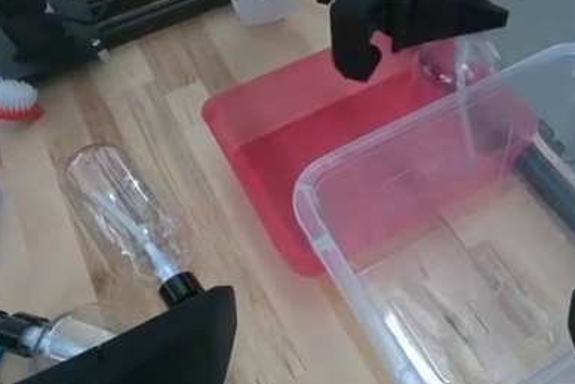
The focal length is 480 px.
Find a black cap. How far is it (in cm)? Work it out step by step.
Location: (0, 328)
Endpoints: (4, 312), (8, 350)
Size in pixels = sqrt((8 - 4)^2 + (350 - 312)^2) = 38 px
Real size: about 3.0 cm
Depth = focal length * real size / size in pixels = 480 * 3.0 / 38 = 37.9 cm
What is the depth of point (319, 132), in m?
0.505
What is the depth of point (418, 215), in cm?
43.8
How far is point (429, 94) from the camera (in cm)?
52.5
